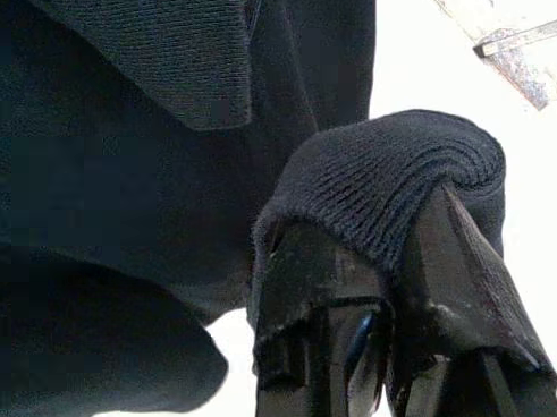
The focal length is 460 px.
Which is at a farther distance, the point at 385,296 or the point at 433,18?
the point at 433,18

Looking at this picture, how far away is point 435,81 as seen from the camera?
2.611 feet

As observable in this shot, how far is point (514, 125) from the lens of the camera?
29.57 inches

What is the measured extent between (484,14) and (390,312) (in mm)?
919

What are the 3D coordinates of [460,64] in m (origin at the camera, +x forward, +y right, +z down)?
(0.798, 0.320, -0.255)

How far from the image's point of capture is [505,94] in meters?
0.769

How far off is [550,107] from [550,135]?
0.173 feet

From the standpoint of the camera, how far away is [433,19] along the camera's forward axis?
83.3 centimetres

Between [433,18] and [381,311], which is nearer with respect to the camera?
[381,311]

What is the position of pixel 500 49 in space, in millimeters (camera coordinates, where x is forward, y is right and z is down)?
(772, 382, -273)

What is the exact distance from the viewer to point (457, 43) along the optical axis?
81.1 centimetres

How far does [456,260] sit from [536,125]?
2.649 ft

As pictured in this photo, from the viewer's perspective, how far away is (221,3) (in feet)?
0.250

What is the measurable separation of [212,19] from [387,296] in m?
0.053

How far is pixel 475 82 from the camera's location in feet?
2.572

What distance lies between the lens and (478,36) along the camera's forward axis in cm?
80.8

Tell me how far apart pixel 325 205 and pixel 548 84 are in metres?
0.855

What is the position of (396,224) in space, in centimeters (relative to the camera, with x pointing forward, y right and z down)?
(6.4, 1.6, 0.2)

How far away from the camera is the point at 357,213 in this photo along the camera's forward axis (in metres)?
0.065

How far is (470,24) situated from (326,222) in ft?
2.931
